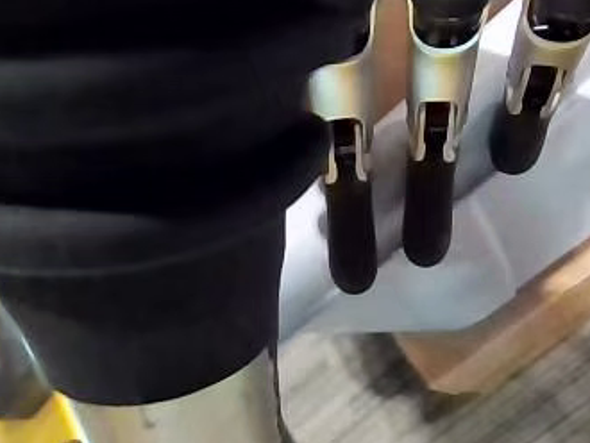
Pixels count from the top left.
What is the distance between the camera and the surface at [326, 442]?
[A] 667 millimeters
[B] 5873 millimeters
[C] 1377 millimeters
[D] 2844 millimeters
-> A
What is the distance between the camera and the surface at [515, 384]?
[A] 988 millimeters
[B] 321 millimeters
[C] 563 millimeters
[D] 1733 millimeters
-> C
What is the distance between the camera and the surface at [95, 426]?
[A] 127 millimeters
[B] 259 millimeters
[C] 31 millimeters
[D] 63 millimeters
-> D
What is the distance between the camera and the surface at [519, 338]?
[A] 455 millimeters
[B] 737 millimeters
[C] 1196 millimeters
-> A
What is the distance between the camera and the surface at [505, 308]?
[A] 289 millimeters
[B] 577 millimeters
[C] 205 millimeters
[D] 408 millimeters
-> D
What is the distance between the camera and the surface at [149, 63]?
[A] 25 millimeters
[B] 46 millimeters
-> B
